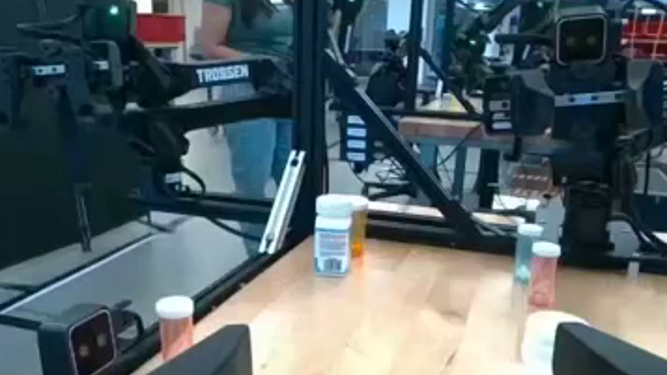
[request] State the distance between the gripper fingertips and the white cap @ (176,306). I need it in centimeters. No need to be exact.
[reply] 36 centimeters
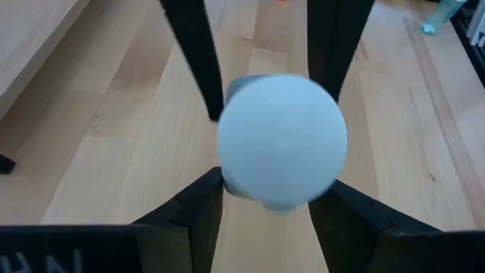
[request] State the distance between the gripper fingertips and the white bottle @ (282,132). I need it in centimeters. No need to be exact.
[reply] 4 centimeters
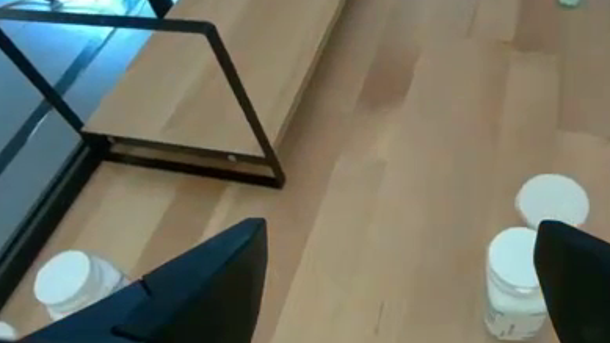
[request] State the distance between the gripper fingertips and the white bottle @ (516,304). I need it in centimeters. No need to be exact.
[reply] 22 centimeters
